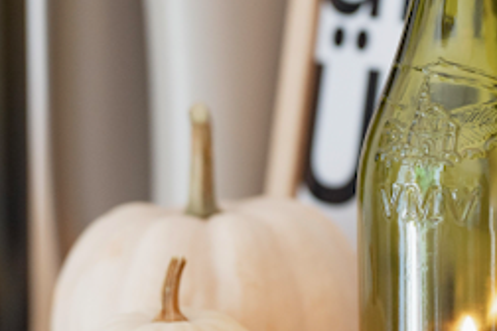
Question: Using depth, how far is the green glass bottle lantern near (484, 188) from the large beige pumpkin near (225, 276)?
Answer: Around 13.2 cm.

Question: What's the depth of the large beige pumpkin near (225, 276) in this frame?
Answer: Around 89.0 cm.

